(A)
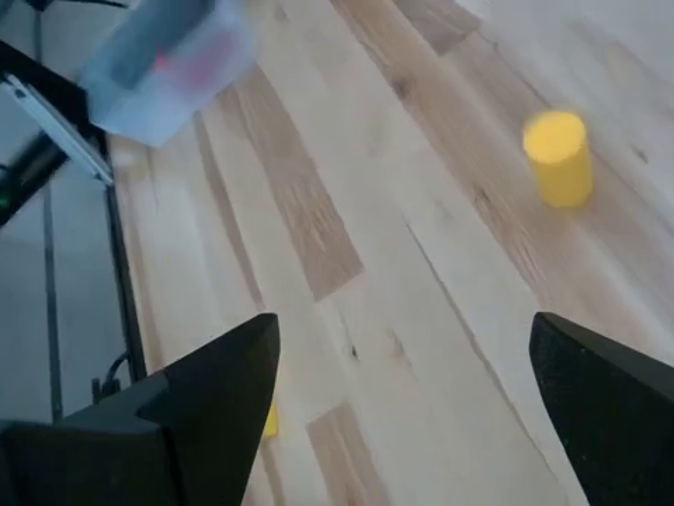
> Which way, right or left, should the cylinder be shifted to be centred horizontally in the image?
left
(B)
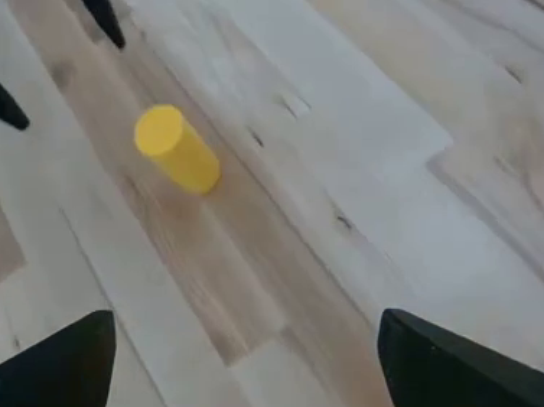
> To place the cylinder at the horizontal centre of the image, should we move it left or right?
right
